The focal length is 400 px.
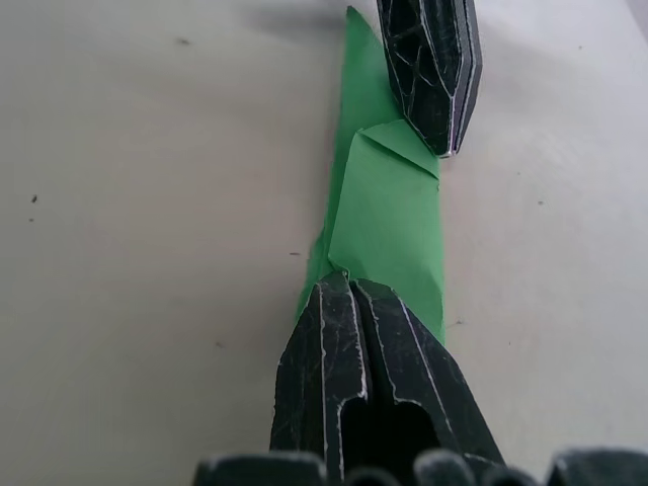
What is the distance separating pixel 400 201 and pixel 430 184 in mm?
17

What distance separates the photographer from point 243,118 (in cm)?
12.2

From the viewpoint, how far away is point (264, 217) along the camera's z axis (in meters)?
0.110

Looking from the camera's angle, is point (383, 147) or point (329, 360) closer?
point (329, 360)

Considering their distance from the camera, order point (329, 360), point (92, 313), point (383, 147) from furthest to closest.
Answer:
point (383, 147)
point (92, 313)
point (329, 360)

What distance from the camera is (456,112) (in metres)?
0.130

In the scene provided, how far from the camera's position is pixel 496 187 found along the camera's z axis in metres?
0.146

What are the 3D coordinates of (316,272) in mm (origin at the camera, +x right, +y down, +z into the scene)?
(-2, 9, 108)

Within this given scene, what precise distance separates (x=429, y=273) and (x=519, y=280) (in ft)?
0.130

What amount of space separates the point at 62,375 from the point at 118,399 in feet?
0.041

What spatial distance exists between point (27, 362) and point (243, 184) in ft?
0.210

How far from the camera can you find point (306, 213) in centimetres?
11.4

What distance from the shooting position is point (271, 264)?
10.5cm

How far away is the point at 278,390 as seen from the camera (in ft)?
0.204

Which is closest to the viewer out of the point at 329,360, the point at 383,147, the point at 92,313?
the point at 329,360

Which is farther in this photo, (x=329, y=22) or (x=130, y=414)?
(x=329, y=22)

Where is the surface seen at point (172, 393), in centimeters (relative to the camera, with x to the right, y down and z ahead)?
(-3.2, 3.3, 8.4)

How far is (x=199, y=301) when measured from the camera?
0.095 metres

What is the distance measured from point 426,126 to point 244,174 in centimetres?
6.6

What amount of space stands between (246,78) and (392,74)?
0.053 m

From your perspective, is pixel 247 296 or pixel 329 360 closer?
pixel 329 360

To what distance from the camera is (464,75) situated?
12.8 centimetres

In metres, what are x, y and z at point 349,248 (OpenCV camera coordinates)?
(0.007, 0.002, 0.109)
